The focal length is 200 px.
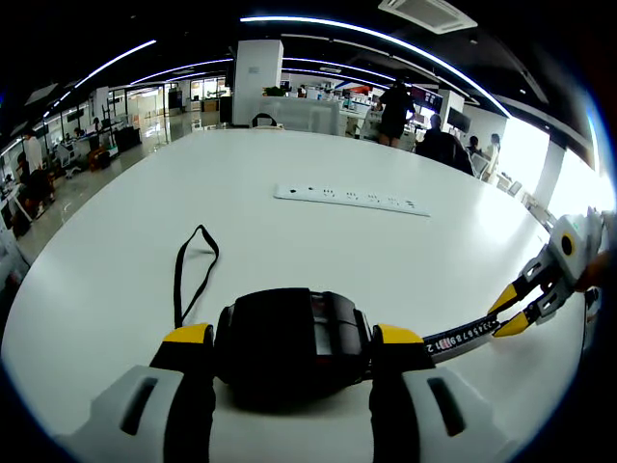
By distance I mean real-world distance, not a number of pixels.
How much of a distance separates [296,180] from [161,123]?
5.93 meters

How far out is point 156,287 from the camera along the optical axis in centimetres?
16.1

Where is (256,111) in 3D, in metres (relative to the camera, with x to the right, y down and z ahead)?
(-0.207, -0.569, 0.806)

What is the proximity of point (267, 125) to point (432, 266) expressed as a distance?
0.83 metres

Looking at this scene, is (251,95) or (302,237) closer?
(302,237)

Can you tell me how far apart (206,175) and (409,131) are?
10.734 feet

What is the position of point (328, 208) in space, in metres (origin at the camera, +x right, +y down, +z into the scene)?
(0.041, -0.039, 0.306)

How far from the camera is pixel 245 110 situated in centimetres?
420.3

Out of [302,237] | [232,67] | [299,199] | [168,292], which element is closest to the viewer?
[168,292]

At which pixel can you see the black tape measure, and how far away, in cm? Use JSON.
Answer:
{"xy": [289, 313], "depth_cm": 7.6}

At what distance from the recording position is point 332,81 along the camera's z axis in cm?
490.4

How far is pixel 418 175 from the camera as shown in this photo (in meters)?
0.55

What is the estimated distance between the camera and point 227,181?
0.34 meters

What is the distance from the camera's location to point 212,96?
4478 millimetres

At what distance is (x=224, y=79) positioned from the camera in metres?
4.17

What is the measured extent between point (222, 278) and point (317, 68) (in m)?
6.77

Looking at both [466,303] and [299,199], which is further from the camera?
[299,199]

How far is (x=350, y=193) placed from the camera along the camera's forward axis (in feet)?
1.17
